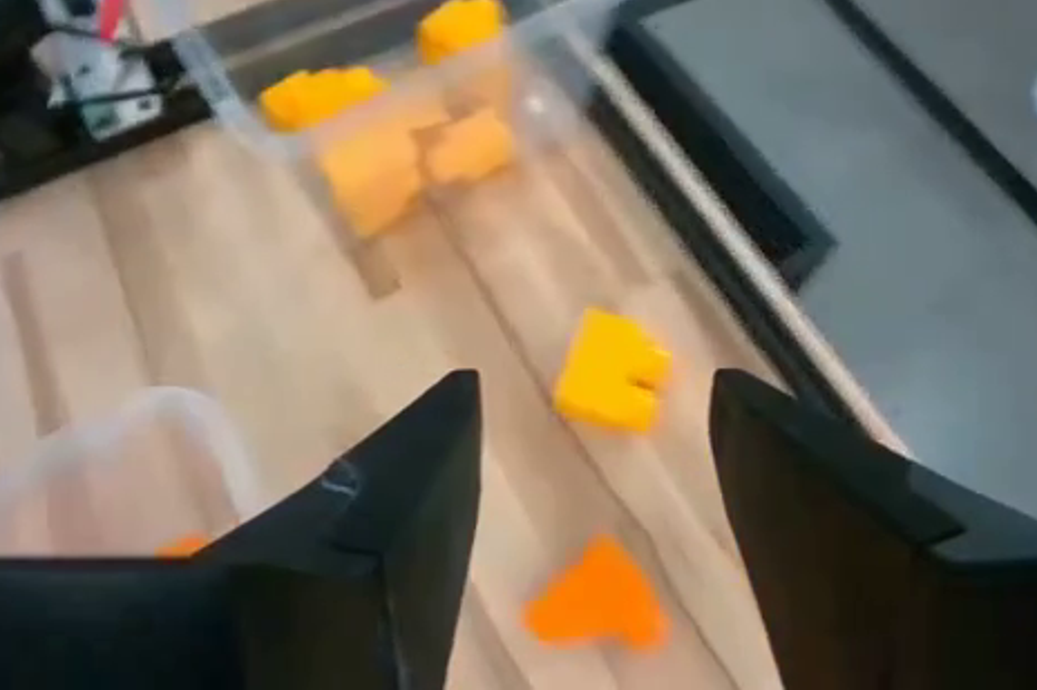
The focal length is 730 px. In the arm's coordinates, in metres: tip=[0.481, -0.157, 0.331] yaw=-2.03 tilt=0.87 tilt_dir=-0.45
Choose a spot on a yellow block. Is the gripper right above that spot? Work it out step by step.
Yellow block: at (615, 369)
Going straight down, the gripper lands at: (569, 603)
Error right in the picture ≈ 0.029 m
Error up in the picture ≈ 0.130 m
Picture right, in the arm's axes = (cos(yaw), sin(yaw)) = (cos(-2.03), sin(-2.03)) = (-0.443, -0.896)
Picture up, in the arm's axes = (-sin(yaw), cos(yaw)) = (0.896, -0.443)
Move = error right × picture right + error up × picture up = 0.029 × (-0.443, -0.896) + 0.130 × (0.896, -0.443) = (0.104, -0.084) m
Goal = tip + move = (0.481, -0.157) + (0.104, -0.084) = (0.585, -0.241) m
Distance to move = √(0.104² + (-0.084)²) = 0.134 m
Lined up (within 0.02 m)? 0.134 ≥ 0.02, so no
